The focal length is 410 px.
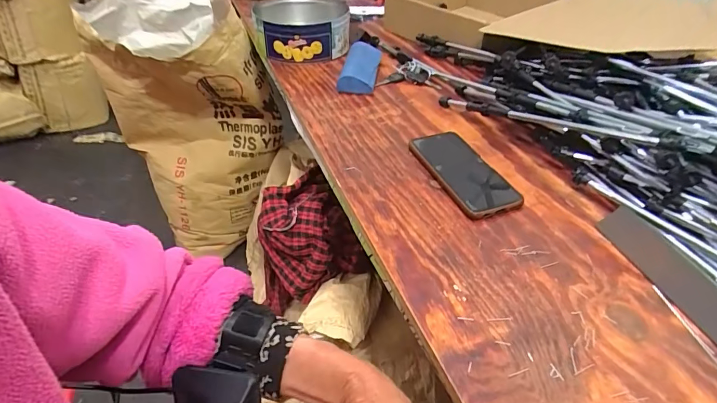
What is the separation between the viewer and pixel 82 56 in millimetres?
1836

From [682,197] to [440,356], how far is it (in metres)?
0.33

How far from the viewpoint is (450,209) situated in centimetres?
48.7

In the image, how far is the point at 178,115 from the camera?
1193 mm

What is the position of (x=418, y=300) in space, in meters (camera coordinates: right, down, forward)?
(0.056, 0.092, 0.385)

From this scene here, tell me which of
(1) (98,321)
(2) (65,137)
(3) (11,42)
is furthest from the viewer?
(2) (65,137)

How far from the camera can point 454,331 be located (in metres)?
0.36

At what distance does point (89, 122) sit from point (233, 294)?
2108 millimetres

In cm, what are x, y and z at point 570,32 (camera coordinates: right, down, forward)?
(62.3, -49.7, 121.2)

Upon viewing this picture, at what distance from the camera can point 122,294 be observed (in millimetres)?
279

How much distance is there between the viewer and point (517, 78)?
65.6 centimetres

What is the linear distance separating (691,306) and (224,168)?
116.1 centimetres

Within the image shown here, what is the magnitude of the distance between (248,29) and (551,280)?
3.051ft

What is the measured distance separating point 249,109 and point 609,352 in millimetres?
1028

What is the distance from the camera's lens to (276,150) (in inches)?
51.08

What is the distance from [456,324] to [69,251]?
0.983 feet

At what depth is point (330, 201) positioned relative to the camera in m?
0.72

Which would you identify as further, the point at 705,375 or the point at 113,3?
the point at 113,3

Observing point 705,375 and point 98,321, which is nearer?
point 98,321

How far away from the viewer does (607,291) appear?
1.317ft

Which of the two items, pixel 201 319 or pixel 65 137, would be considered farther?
pixel 65 137

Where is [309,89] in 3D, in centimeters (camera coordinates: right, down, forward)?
(-8.6, -19.6, 72.2)

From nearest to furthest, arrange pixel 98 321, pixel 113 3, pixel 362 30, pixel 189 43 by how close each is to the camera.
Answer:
pixel 98 321, pixel 362 30, pixel 113 3, pixel 189 43
